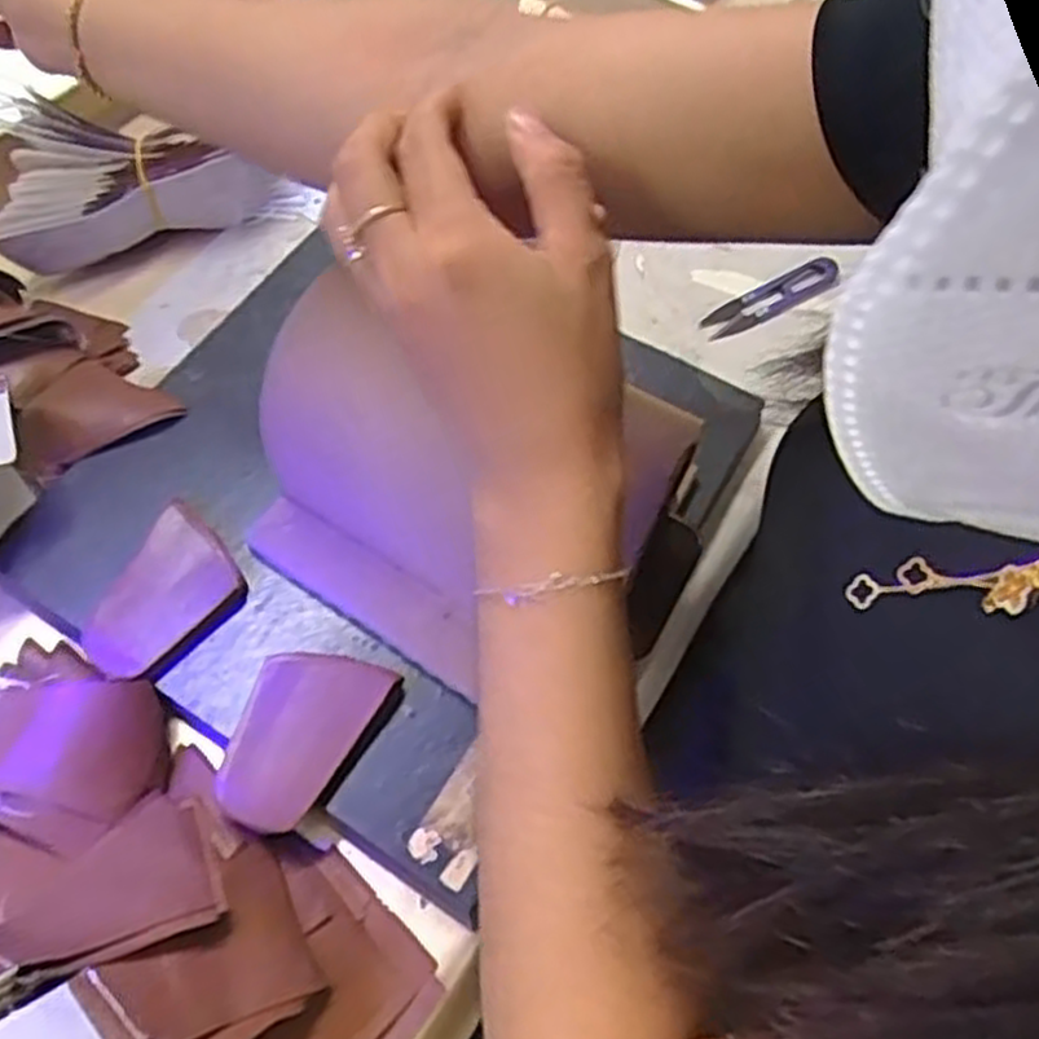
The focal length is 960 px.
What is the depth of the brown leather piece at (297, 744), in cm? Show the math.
Opposite edges: (341, 655), (264, 836)
True size ≈ 9.0 cm
Size in the image = √((341 − 264)² + (836 − 655)²) = 197 px
Distance = focal length × true size ÷ size in the image = 960 × 9.0 ÷ 197 = 43.9 cm
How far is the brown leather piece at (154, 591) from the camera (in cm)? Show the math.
Opposite edges: (220, 538), (93, 666)
True size ≈ 8.9 cm
Size in the image = √((220 − 93)² + (666 − 538)²) = 180 px
Distance = focal length × true size ÷ size in the image = 960 × 8.9 ÷ 180 = 47.5 cm
